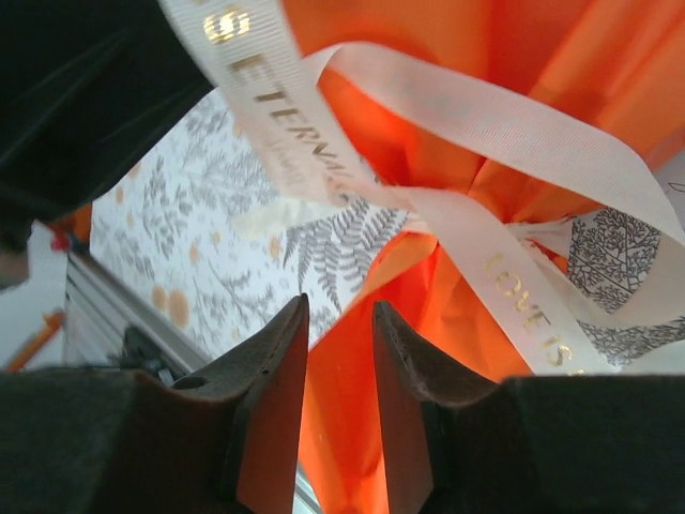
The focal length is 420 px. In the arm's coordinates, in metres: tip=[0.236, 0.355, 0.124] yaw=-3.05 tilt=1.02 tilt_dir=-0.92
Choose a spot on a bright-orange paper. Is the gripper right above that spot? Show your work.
Bright-orange paper: at (600, 59)
Where the gripper would land: (423, 292)
Gap right in the image ≈ 0.069 m
Gap up in the image ≈ 0.086 m
Image right, in the arm's axes = (cos(yaw), sin(yaw)) = (cos(-3.05), sin(-3.05)) = (-0.996, -0.091)
Image up, in the arm's axes = (-sin(yaw), cos(yaw)) = (0.091, -0.996)
Move = gap right × image right + gap up × image up = 0.069 × (-0.996, -0.091) + 0.086 × (0.091, -0.996) = (-0.061, -0.092) m
Goal = tip + move = (0.236, 0.355) + (-0.061, -0.092) = (0.175, 0.263) m
Length of the move = √((-0.061)² + (-0.092)²) = 0.110 m
Lined up (within 0.02 m)? 0.110 ≥ 0.02, so no
